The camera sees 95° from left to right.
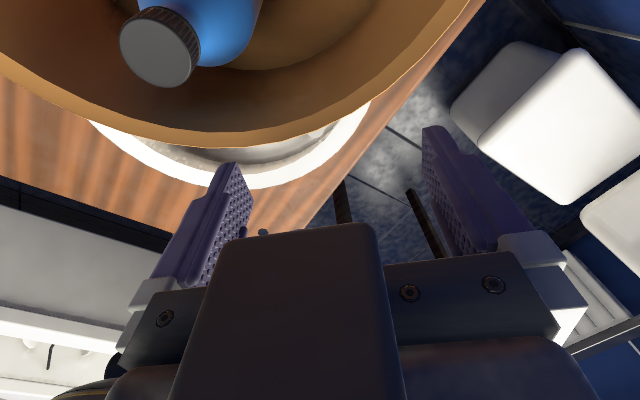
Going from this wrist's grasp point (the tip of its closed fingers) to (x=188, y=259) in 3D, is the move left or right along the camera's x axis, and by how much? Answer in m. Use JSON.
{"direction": "left", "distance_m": 0.052}

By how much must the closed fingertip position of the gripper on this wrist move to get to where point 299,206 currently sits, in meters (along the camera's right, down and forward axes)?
(-0.043, 0.029, 0.387)

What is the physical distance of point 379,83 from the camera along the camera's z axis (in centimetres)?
17.6

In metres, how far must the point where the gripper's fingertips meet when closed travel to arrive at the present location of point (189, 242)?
0.079

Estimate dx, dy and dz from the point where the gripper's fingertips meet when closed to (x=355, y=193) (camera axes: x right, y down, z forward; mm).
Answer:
(183, -17, 1401)

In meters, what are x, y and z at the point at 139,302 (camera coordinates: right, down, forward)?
(-0.056, 0.032, 0.091)

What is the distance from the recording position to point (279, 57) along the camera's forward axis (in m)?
0.309

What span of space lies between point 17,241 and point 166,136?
1.525 metres

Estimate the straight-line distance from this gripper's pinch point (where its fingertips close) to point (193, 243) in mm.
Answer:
78

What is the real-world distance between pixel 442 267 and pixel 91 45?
0.277 m

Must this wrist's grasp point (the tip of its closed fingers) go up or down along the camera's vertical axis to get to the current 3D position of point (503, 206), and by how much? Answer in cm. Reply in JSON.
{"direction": "down", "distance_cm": 1.9}

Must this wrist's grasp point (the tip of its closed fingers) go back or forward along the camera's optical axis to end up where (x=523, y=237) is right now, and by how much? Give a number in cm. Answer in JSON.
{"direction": "back", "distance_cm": 7.6}

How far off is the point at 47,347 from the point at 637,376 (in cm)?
288.3

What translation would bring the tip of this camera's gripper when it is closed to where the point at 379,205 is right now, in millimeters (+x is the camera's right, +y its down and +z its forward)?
(323, 48, 1461)

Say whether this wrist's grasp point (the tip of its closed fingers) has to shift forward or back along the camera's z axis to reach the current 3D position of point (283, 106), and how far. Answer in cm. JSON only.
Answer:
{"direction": "forward", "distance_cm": 6.2}

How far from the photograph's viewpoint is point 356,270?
4.8cm

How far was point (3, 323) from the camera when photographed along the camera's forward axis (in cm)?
99.4

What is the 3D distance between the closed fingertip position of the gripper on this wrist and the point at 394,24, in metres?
0.123

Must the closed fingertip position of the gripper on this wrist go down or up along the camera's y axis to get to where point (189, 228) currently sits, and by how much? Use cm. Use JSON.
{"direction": "down", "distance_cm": 2.9}

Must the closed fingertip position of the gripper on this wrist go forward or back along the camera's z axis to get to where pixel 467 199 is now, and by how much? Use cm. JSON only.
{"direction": "back", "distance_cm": 5.8}
